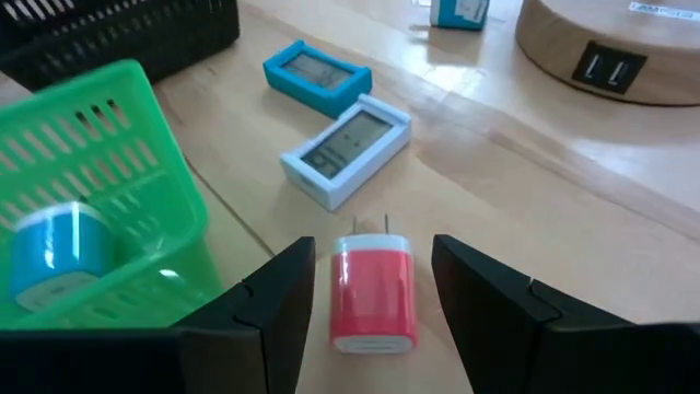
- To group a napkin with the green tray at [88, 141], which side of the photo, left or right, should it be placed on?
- Left
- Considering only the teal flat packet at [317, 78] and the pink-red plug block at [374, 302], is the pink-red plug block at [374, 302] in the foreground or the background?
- The foreground
